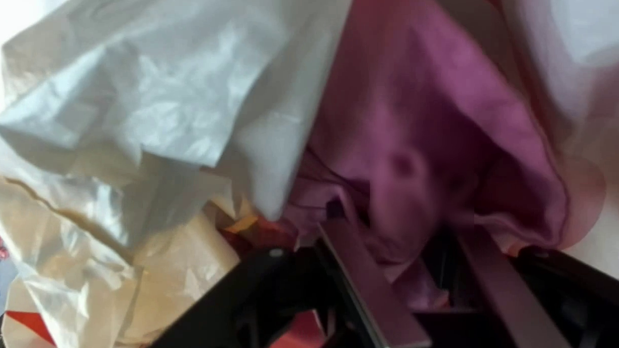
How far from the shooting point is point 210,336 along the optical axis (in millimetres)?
80

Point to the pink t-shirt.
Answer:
[363,91]

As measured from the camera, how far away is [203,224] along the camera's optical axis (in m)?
0.159

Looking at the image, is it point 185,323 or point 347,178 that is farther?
point 347,178

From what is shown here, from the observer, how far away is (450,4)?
0.418 feet

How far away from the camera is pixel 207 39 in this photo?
11.1 centimetres

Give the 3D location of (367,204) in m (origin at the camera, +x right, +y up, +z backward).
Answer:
(0.024, -0.012, -0.154)

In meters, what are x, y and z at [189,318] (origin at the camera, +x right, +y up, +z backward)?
(-0.028, -0.033, -0.086)

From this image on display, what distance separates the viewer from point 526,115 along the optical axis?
0.123 meters

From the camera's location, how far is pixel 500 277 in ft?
0.323

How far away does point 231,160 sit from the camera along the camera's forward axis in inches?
5.51

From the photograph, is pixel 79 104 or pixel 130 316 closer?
pixel 79 104

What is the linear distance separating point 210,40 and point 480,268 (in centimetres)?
10.3

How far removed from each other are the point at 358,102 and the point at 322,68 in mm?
27

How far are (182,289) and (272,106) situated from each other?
95 mm

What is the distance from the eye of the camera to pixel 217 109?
0.390ft

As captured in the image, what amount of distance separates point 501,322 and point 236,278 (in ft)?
0.217

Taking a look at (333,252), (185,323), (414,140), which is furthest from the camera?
(414,140)
